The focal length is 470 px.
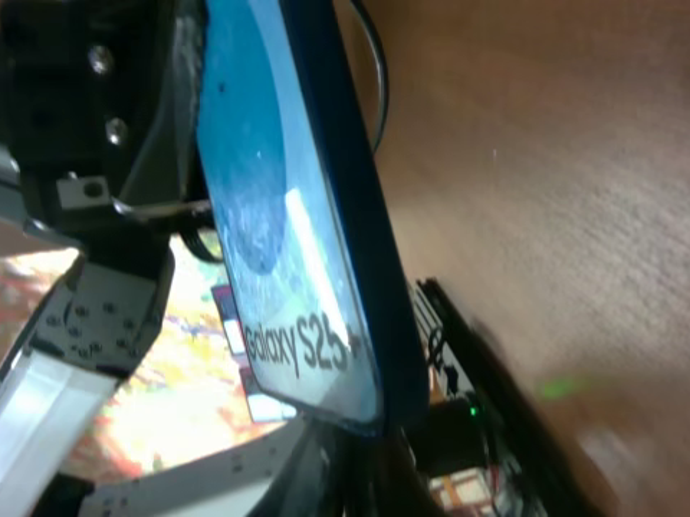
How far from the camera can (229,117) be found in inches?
3.72

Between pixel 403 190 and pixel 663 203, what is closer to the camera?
pixel 663 203

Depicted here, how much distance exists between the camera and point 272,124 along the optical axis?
0.073 m

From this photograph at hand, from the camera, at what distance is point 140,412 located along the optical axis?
3104 millimetres

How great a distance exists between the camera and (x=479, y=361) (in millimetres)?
442

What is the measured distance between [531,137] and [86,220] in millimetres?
270

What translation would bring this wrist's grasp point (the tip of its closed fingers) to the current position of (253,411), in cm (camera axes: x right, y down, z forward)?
(-60.2, 97.6, 300.3)

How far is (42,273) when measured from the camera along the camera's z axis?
8.587 feet

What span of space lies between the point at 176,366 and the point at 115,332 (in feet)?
9.639

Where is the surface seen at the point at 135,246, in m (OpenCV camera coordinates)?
(-0.114, -0.007, 0.258)

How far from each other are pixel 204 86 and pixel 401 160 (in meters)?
0.511

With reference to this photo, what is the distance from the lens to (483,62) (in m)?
0.355

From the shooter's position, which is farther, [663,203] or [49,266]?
[49,266]

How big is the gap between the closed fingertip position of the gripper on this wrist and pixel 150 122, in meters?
0.093

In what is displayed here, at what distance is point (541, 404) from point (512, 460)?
4.9 cm

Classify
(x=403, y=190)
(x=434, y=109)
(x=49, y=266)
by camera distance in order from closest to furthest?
(x=434, y=109) < (x=403, y=190) < (x=49, y=266)

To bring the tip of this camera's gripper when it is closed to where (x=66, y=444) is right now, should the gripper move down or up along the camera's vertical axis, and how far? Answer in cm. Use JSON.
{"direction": "down", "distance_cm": 8.3}

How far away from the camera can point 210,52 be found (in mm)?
97

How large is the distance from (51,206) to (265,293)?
0.108 metres

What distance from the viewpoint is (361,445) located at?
0.232 feet

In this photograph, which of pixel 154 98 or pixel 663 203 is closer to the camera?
pixel 154 98

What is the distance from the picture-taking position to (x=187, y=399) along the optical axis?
3.118 m

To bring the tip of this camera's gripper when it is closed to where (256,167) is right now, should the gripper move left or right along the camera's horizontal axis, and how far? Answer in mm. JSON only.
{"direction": "left", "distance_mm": 18}

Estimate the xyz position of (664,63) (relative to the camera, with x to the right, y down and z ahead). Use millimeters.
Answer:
(142, -87, 202)

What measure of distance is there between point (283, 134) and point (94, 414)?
285mm

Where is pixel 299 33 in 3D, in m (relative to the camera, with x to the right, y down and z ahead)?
(-0.006, -0.030, 0.063)

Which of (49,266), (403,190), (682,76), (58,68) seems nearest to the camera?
(58,68)
